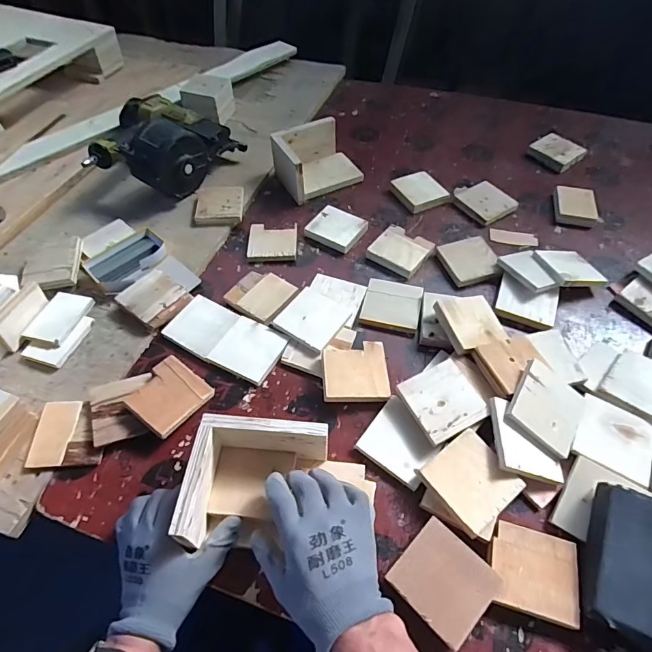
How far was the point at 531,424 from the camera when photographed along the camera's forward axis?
1.716 feet

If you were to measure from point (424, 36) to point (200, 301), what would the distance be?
5.957 ft

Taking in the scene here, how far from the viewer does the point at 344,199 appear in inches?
33.21

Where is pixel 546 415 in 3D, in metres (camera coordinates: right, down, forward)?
(0.281, 0.114, 0.536)

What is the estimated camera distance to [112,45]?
1075 millimetres

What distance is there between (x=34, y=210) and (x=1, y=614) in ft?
3.30

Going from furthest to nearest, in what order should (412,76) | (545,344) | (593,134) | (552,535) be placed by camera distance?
(412,76), (593,134), (545,344), (552,535)

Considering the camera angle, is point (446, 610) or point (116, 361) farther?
point (116, 361)

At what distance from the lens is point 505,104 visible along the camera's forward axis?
3.332ft

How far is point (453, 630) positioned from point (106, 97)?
1.23 metres

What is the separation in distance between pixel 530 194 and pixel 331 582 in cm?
79.7

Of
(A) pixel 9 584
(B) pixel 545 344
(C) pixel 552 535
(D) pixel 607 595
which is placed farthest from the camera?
(A) pixel 9 584

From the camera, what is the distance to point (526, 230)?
789 mm

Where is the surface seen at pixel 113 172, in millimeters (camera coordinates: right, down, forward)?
(-449, -325, 891)

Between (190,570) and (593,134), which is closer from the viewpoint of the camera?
(190,570)

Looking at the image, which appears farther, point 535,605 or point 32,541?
point 32,541

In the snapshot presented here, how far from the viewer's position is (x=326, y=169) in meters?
0.88

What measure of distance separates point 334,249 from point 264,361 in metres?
0.26

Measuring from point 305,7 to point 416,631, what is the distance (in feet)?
6.87

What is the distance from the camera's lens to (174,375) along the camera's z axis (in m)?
0.58

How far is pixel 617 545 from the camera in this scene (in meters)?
0.44

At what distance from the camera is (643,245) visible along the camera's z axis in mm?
762

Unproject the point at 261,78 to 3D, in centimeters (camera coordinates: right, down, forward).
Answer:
(-17.2, -65.9, 112.2)
